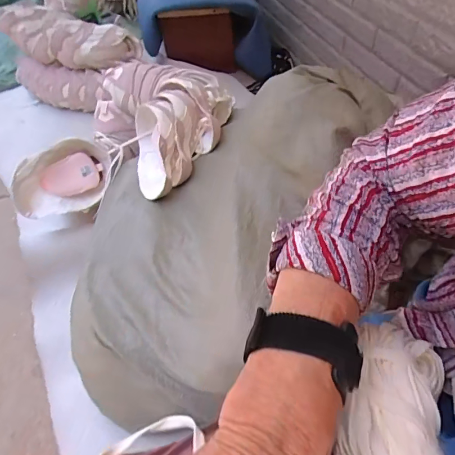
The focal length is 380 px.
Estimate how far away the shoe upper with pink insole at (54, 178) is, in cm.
81.9
